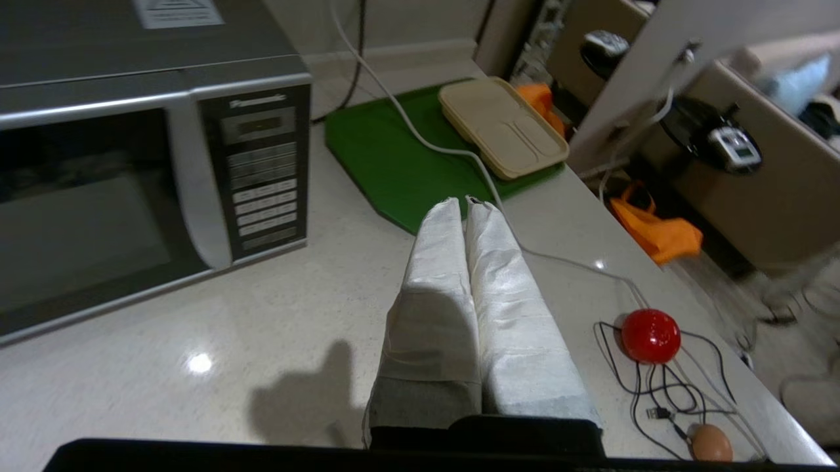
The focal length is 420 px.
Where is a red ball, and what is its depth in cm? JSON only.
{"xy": [650, 335], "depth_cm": 56.4}
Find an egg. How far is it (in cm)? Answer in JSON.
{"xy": [712, 442], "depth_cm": 52.1}
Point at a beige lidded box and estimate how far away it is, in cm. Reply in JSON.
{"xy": [502, 124], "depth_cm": 78.5}
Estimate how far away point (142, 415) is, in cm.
43.4
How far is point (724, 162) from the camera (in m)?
1.398
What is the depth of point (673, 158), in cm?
178.4
